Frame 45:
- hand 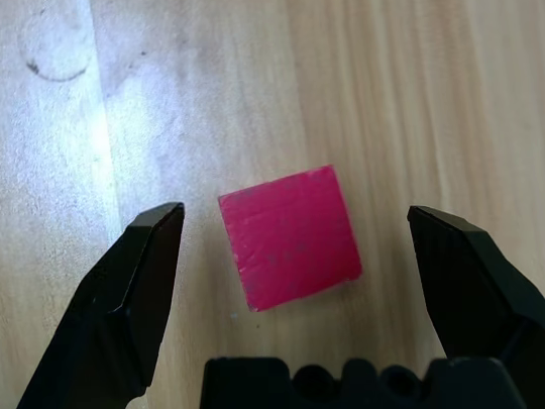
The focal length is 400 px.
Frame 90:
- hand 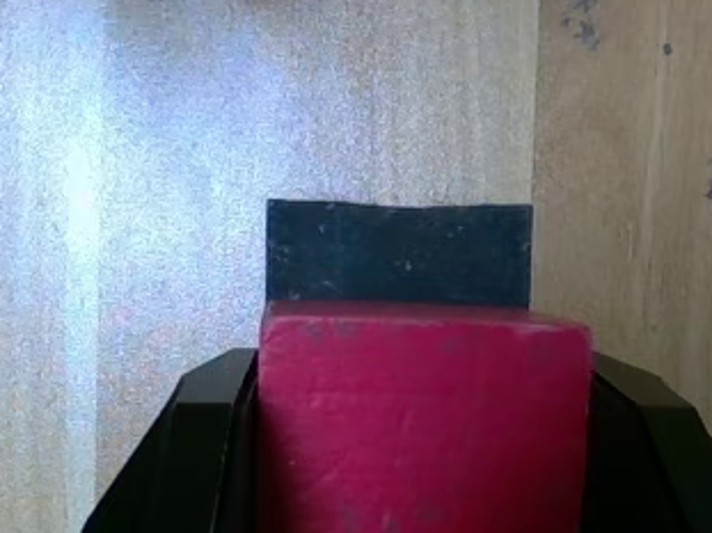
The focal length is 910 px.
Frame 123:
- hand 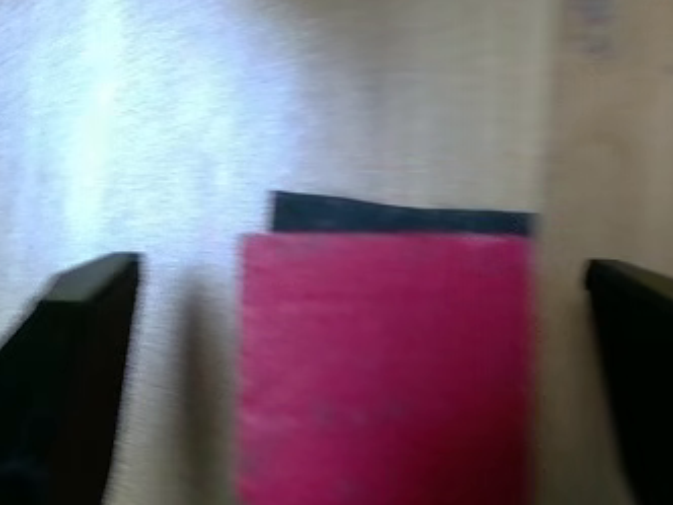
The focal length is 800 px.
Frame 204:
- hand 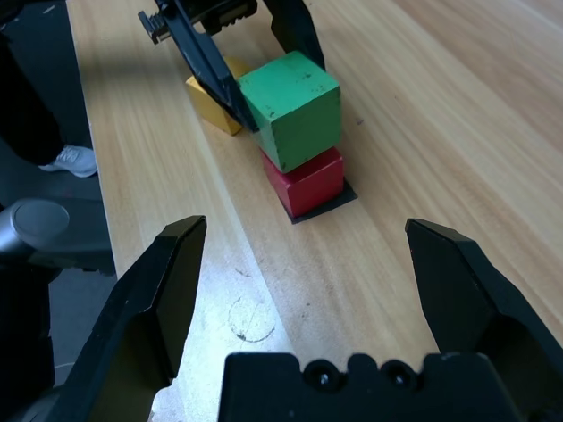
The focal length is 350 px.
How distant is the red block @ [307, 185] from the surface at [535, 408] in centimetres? 16.7
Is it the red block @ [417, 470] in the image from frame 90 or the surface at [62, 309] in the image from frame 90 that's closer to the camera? red block @ [417, 470] in the image from frame 90
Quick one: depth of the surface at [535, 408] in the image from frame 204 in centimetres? 7.2
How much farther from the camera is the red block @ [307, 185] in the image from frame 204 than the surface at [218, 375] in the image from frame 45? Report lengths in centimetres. 16.4
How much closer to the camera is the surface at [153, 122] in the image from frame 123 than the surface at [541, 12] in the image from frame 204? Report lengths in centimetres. 15.4
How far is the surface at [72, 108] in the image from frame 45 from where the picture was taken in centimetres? 16.0
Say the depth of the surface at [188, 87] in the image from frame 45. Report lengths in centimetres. 16.7
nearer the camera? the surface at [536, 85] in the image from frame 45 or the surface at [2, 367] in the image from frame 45 surface at [2, 367] in the image from frame 45
